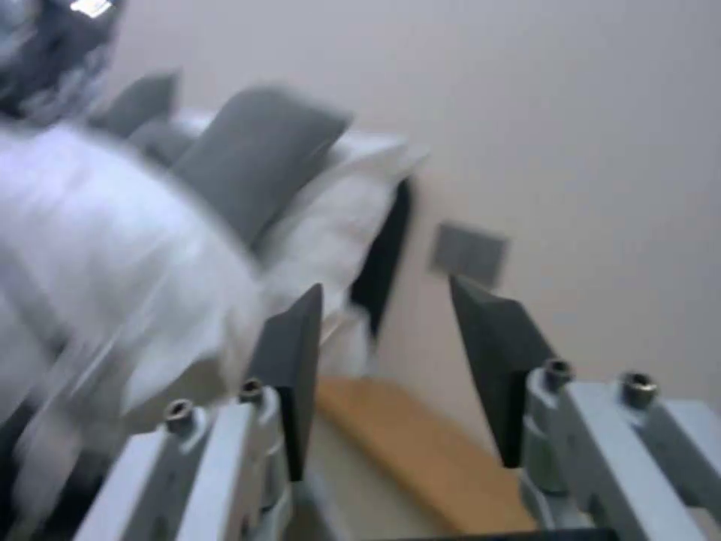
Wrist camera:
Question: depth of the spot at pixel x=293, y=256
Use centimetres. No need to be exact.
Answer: ~78 centimetres.

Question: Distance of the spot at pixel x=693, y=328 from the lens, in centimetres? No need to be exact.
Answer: ~58 centimetres.

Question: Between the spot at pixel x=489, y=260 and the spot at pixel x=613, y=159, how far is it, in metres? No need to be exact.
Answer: ~0.28 metres.

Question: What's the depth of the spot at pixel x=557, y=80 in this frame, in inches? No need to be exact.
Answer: ~31 inches.

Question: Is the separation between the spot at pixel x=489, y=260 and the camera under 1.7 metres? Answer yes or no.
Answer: Yes.

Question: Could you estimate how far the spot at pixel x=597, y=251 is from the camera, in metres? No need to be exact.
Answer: ~0.69 metres.

